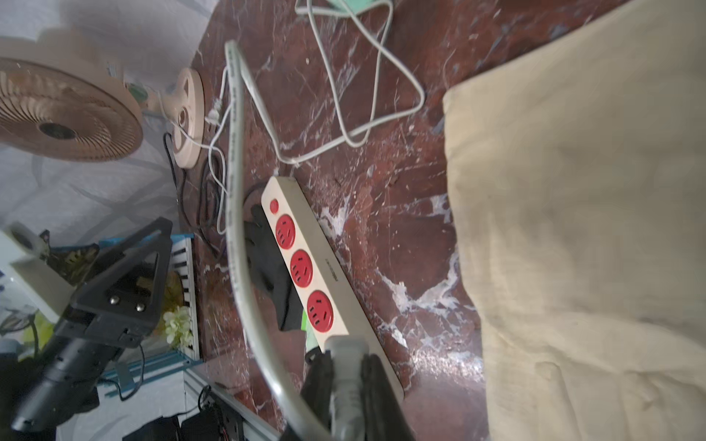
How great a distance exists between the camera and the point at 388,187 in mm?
215

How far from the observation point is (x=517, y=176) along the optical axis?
144 millimetres

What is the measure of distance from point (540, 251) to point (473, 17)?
0.148 metres

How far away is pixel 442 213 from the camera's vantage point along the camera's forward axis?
183mm

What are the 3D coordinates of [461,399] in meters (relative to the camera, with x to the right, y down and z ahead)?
(0.083, 0.118, 0.177)

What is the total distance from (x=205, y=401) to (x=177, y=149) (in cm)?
54.9

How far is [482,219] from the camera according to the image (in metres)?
0.156

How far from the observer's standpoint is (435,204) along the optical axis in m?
0.187

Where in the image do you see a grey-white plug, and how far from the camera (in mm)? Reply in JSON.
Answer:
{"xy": [348, 349], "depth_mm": 97}

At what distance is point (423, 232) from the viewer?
0.635 ft

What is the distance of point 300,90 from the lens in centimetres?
29.9

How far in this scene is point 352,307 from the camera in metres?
0.232

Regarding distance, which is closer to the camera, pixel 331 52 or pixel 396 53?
pixel 396 53

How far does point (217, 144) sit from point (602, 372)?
57.2 centimetres

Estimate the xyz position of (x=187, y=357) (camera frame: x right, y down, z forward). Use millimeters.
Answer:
(-394, 317, 623)

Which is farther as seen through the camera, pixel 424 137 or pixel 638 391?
pixel 424 137

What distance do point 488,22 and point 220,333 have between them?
0.595m

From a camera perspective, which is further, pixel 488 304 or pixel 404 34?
pixel 404 34
